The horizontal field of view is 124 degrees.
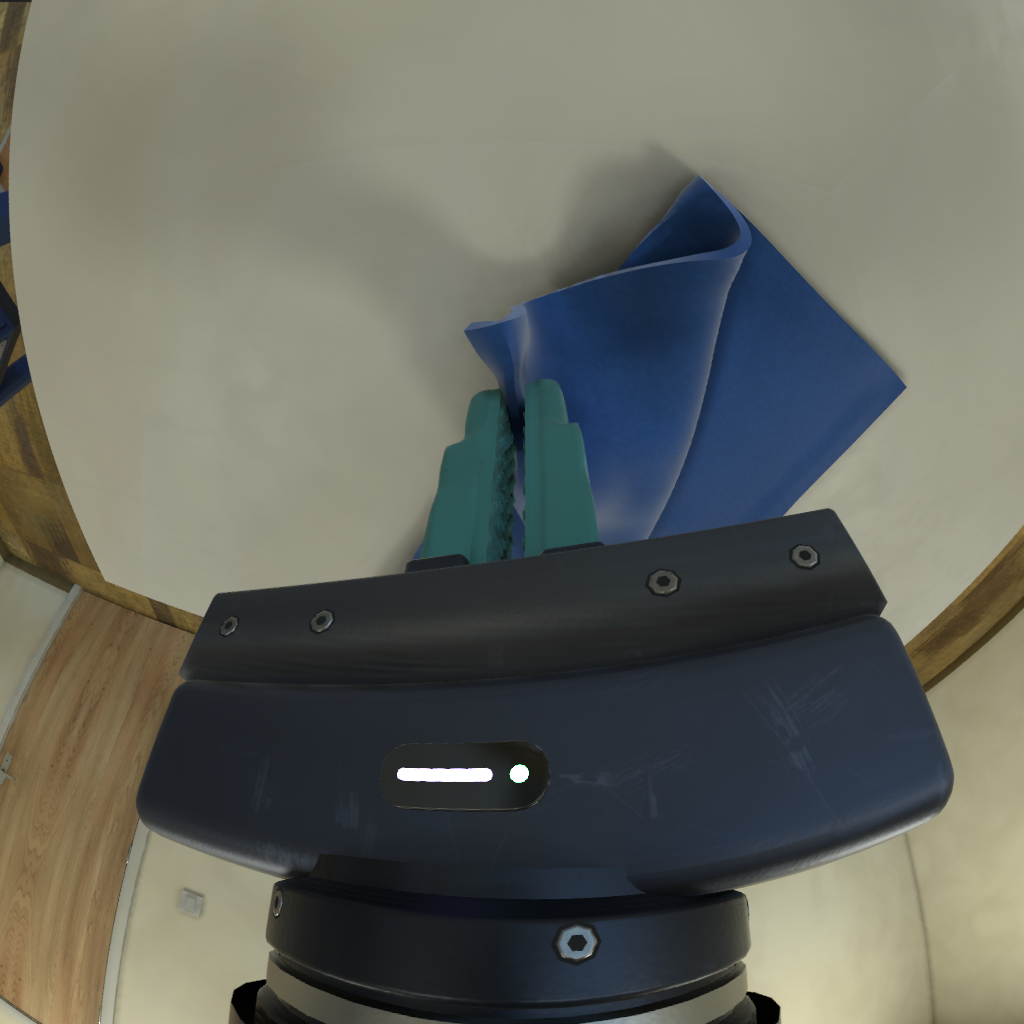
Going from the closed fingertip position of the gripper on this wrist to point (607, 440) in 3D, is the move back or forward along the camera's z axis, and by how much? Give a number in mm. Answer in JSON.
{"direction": "forward", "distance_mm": 25}

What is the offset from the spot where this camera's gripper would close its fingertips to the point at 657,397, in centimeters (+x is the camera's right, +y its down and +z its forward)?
(5.2, -1.1, 1.9)

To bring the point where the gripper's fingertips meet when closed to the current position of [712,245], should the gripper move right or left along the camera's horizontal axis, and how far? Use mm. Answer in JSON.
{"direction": "right", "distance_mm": 67}

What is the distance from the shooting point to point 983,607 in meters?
1.630

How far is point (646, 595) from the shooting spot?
0.192ft

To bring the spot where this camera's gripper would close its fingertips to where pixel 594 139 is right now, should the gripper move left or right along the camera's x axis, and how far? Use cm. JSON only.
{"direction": "right", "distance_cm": 2.6}

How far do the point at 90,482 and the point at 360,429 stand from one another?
0.222m

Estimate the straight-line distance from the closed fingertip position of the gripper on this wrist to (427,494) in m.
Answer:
0.102

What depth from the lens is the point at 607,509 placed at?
0.192 m

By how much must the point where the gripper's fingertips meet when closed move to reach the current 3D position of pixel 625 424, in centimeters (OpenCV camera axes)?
(4.0, -0.1, 2.4)

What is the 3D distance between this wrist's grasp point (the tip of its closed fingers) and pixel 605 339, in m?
0.047

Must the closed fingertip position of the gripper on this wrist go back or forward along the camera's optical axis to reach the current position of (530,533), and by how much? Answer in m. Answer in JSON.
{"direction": "back", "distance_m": 0.058}

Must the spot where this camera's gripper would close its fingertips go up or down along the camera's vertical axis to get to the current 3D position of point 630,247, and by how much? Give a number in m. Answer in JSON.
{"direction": "up", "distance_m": 0.067}

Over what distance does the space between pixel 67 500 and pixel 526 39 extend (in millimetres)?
2083

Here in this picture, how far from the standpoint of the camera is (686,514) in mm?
237

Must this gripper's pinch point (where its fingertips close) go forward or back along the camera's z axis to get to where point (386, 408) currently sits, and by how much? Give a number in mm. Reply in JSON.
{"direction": "forward", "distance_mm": 55}

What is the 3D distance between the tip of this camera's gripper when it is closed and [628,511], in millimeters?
76

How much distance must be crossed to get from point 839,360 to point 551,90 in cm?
16.6

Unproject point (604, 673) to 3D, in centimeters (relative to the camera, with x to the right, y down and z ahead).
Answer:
(1.1, 1.9, 5.2)

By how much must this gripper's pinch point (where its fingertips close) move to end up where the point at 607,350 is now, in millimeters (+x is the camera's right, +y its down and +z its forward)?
(33, -27, 16)
